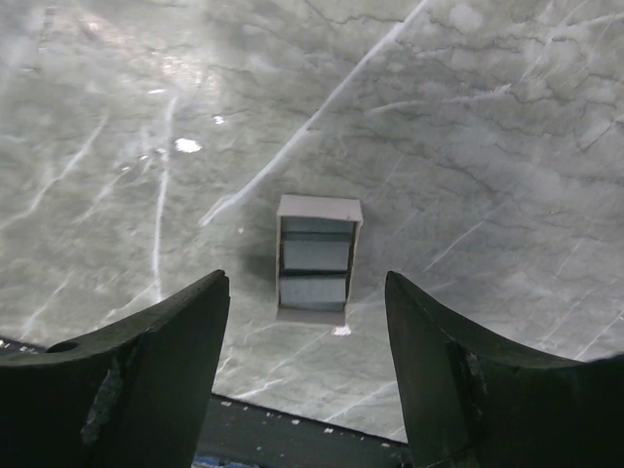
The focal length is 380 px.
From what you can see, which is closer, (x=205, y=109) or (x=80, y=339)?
(x=80, y=339)

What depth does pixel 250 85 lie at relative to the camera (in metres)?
0.124

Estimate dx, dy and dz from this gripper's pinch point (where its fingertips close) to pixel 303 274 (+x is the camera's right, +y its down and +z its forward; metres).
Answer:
(-0.001, -0.001, 0.005)

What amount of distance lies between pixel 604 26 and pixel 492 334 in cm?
10.0

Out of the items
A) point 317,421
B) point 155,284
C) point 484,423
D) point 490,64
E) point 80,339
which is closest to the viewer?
point 484,423

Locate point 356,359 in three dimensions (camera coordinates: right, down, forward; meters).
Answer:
(0.019, 0.064, 0.193)

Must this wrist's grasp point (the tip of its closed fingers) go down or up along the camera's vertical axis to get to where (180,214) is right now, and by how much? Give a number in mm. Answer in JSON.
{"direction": "up", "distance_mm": 25}

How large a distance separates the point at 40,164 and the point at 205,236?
0.212 feet

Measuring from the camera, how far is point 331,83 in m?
0.124

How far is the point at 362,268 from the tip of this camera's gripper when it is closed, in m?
0.027

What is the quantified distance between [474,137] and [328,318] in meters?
0.095

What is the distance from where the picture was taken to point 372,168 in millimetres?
139

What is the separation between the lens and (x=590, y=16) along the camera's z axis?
0.112 m

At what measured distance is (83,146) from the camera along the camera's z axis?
13.6cm

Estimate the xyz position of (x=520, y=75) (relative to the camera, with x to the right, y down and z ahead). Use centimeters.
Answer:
(6.4, -5.0, 12.1)

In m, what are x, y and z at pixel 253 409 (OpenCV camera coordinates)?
(-0.037, 0.100, 0.215)

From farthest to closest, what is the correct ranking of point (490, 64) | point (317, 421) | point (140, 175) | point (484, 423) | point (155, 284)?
1. point (317, 421)
2. point (155, 284)
3. point (140, 175)
4. point (490, 64)
5. point (484, 423)

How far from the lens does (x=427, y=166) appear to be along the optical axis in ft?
0.453

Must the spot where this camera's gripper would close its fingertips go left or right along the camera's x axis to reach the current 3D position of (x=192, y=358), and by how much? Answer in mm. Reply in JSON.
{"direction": "left", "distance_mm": 31}

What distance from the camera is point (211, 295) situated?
0.411 ft

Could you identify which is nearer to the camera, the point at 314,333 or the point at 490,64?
the point at 490,64

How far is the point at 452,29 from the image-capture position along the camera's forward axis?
4.52 inches

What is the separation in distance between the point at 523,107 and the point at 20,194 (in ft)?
0.612

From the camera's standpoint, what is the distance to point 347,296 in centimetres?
16.7

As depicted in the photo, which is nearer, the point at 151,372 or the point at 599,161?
the point at 151,372

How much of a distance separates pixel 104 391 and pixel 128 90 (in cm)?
9.9
